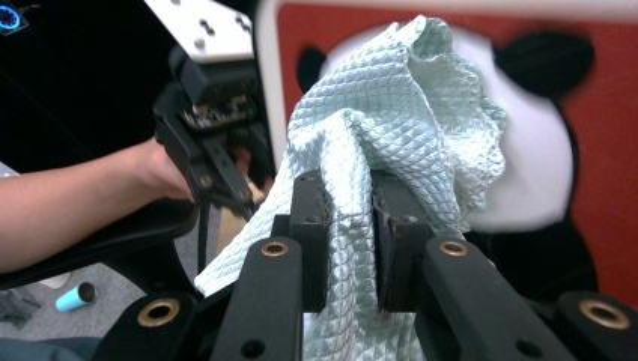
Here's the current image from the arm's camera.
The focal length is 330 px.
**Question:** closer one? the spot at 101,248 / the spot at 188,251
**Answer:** Of the two, the spot at 101,248 and the spot at 188,251, the one nearest the camera is the spot at 101,248.

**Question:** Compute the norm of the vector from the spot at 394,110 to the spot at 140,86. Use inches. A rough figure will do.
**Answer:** A straight line from the spot at 394,110 to the spot at 140,86 would be 48 inches long.

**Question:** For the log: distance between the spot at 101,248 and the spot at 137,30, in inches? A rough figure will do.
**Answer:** The Euclidean distance from the spot at 101,248 to the spot at 137,30 measures 34 inches.

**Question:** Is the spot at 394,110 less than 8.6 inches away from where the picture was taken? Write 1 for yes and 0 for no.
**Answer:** 1

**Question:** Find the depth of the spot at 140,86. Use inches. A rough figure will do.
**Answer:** The spot at 140,86 sits 43 inches from the camera.

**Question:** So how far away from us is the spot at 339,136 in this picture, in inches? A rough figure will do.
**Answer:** The camera is separated from the spot at 339,136 by 4 inches.

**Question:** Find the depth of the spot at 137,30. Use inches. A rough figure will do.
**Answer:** The range from the camera to the spot at 137,30 is 38 inches.

